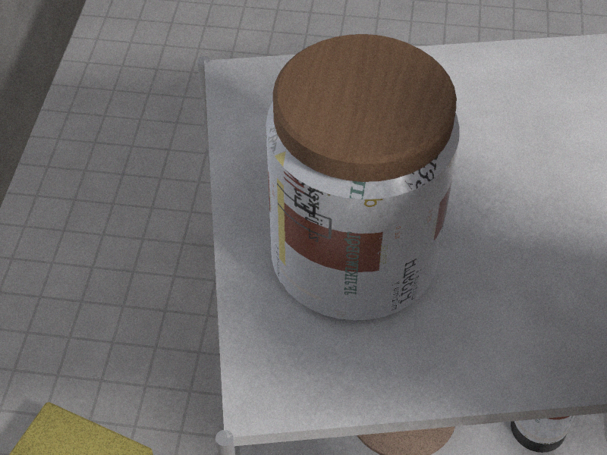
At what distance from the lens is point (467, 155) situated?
0.565 metres

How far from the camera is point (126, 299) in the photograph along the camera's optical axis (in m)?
0.896

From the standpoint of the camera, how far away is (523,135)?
0.575 m

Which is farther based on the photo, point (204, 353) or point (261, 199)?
point (204, 353)

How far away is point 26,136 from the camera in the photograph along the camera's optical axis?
53.50 inches

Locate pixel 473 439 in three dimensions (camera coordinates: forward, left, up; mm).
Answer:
(802, -134, -168)

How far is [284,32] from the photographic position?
1.116m

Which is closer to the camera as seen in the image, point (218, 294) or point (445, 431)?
point (218, 294)

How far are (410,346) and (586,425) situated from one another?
380 mm

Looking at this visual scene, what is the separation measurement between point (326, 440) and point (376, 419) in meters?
0.348

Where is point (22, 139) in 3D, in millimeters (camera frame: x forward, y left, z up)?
(1343, 373, 116)

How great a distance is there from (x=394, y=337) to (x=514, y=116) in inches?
6.65

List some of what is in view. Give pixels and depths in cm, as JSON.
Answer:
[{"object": "jar", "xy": [360, 174], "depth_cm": 41.1}]

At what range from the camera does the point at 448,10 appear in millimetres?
1140

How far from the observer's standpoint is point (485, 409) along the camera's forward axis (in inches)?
18.37

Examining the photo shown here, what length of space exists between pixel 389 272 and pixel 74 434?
400mm

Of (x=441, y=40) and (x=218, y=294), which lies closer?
(x=218, y=294)

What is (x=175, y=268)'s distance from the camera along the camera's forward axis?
917mm
